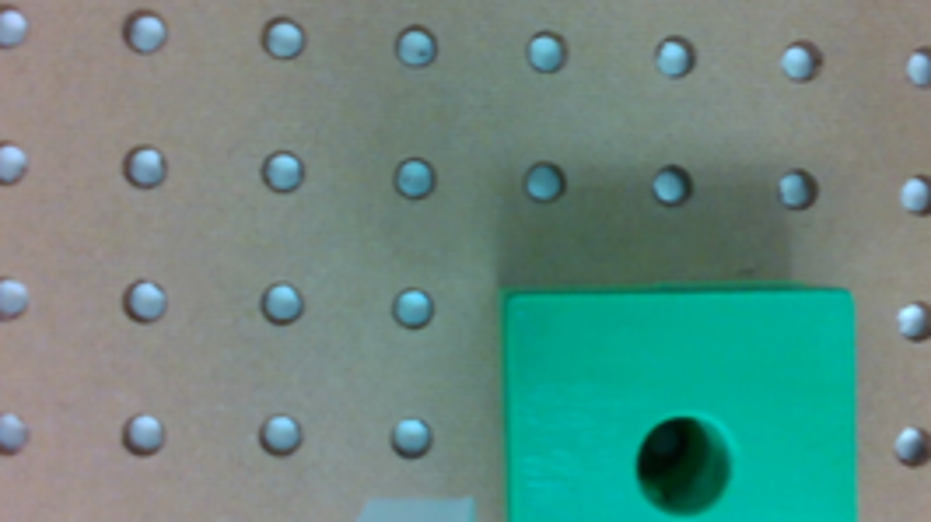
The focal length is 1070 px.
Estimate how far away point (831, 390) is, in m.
0.186
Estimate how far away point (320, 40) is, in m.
0.207
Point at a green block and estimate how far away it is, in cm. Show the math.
Location: (673, 509)
Opposite edges: (510, 468), (853, 461)
Span in the image = √((853 - 510)² + (468 - 461)²) = 343 px
True span ≈ 5.9 cm
Distance = focal length × true span / span in the image = 1070 × 5.9 / 343 = 18.4 cm
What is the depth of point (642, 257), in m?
0.214
